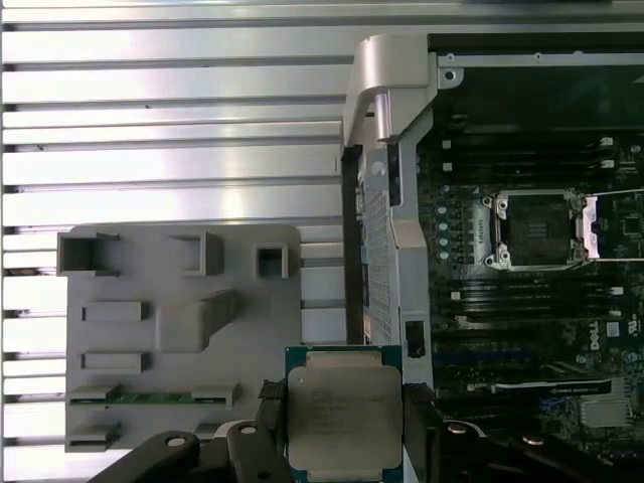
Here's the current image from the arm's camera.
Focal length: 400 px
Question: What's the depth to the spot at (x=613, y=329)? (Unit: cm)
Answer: 36.8 cm

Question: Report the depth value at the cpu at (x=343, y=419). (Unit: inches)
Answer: 5.6 in

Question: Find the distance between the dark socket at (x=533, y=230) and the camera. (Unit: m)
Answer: 0.367 m

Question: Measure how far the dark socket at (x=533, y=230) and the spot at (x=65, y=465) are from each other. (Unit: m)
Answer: 0.490 m

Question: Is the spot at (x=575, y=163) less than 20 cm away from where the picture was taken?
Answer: no

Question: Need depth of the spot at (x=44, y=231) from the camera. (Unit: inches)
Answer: 15.0 in

